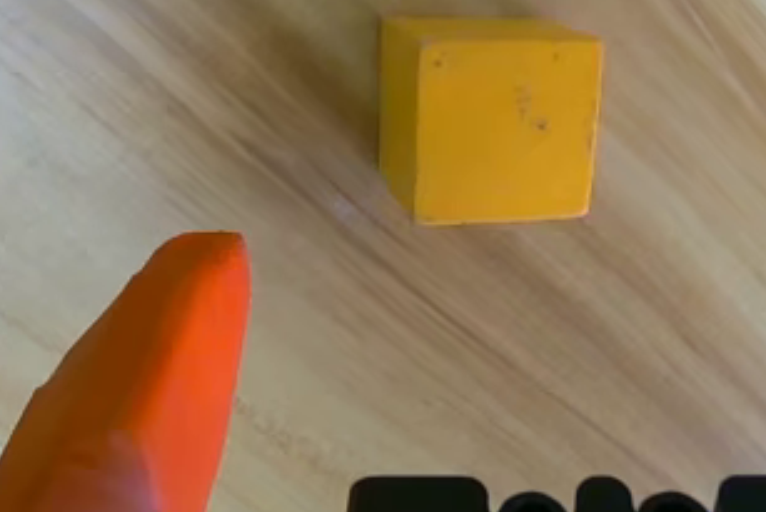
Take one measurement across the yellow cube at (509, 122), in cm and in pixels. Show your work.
Real size: about 5.2 cm
Edge pixels: (378, 122), (600, 122)
Size in pixels = 600 - 378 = 222 px
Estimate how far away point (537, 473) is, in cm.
28.7
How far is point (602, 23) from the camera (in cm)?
24.7
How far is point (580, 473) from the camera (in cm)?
29.1
